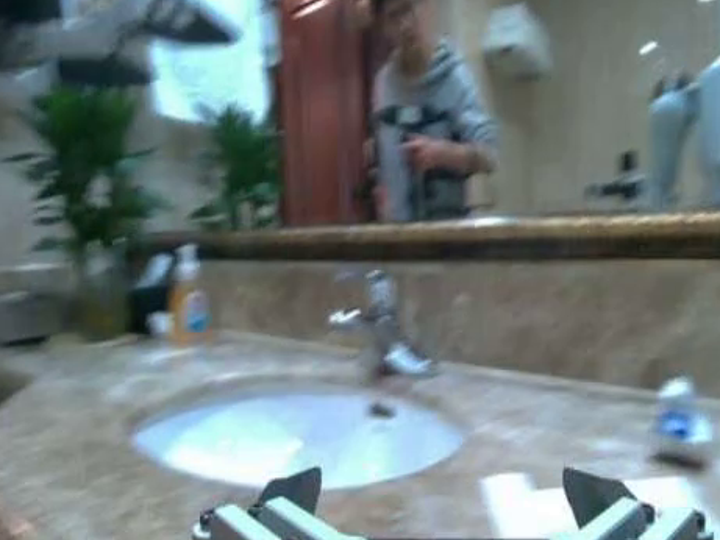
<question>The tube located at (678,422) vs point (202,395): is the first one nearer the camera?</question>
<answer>yep</answer>
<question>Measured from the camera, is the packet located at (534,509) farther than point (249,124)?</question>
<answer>nope</answer>
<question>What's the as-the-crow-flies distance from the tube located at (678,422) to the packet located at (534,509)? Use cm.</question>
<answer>about 22.7 cm</answer>
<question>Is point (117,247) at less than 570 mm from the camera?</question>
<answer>nope</answer>
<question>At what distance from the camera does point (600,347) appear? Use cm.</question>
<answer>about 65.9 cm</answer>
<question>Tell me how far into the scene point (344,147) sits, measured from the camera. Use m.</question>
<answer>about 2.591 m</answer>
